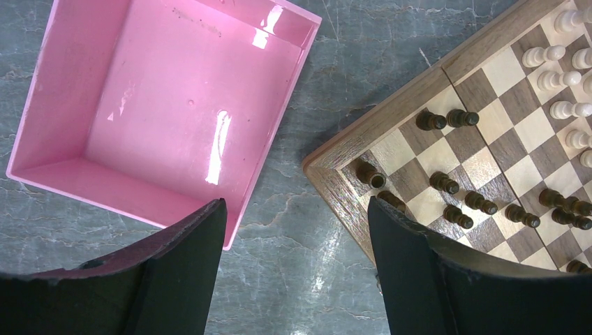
(1) in the image, relative to the board @ (506, 157), is the pink tray @ (165, 77) left or right? Answer in JSON.
Solution: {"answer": "left"}
(2) Gripper to the right of the dark pawn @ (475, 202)? Answer in JSON.
Solution: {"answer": false}
(3) With respect to the board @ (506, 157), does the pink tray @ (165, 77) appear down or up in the frame? Answer in JSON.
Solution: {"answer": "up"}
(4) Would a 20 cm advance along the gripper axis move the fingertips beyond the level of the board @ (506, 157)? Answer in JSON.
Solution: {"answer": true}
